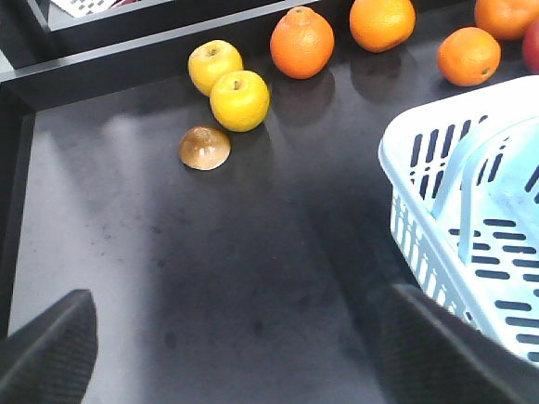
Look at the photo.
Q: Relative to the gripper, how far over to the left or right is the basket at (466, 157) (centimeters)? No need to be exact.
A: Just about 15 cm right.
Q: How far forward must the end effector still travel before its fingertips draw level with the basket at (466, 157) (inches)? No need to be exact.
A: Looks like 7 in.
